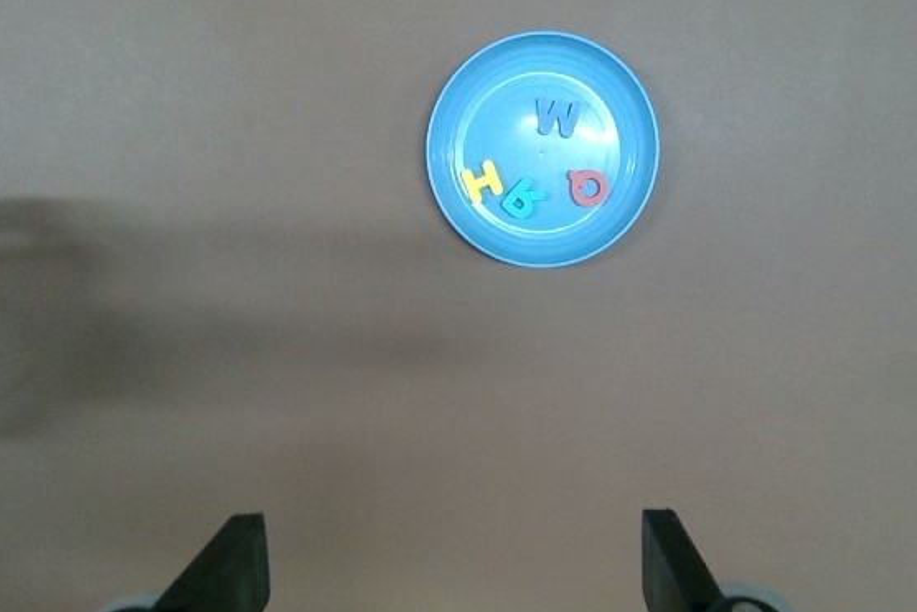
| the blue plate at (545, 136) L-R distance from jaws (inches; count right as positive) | 2.2 |
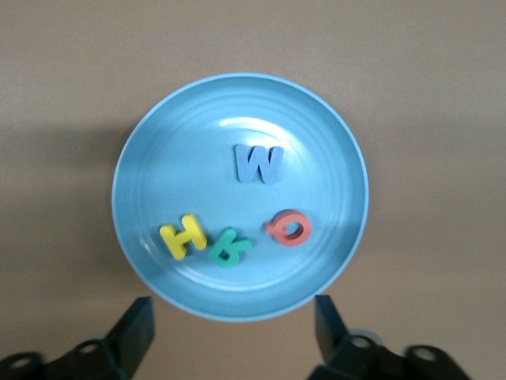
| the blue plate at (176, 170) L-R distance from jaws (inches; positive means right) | -2.0 |
